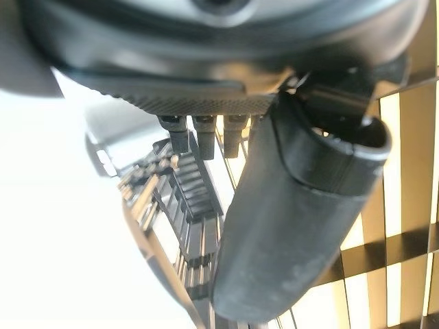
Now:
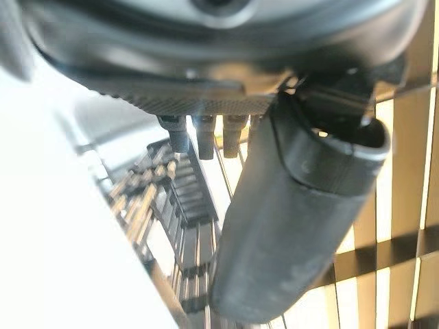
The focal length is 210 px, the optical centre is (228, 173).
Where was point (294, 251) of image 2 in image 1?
on the gripper
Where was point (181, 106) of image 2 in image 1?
on the gripper
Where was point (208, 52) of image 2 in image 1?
on the gripper
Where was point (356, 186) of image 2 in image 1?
on the gripper
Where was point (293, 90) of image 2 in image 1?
on the gripper
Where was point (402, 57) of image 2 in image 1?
on the gripper
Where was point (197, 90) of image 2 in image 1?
on the gripper
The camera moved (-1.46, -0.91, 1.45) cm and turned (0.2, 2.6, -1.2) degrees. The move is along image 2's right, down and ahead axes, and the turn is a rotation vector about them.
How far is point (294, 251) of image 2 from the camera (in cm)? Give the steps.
Same point in image 1: it moves with the camera, so can't triangulate
Estimated depth ≈ 5.8 cm
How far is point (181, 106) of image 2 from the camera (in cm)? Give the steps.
Same point in image 1: it moves with the camera, so can't triangulate
Estimated depth ≈ 7.7 cm
